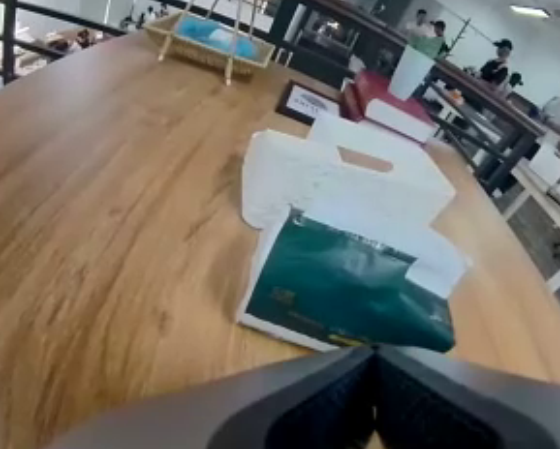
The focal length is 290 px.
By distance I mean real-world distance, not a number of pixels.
The estimated distance from pixel (411, 343) to pixel (423, 53) is 63.9 centimetres.
Pixel (177, 28) appears at a camera distance of 55.2 centimetres.
From the lens, pixel (287, 266) is about 19.5 centimetres away.
Between pixel (557, 31) and pixel (411, 343), the nearer to the camera turns out to be pixel (411, 343).
The z-distance from the camera to pixel (514, 362) is 27.7 centimetres.
The 3D distance between pixel (177, 28) and pixel (557, 31) comes to 652.2 centimetres.
Pixel (247, 304) has a depth from the camera of 21.5 centimetres.
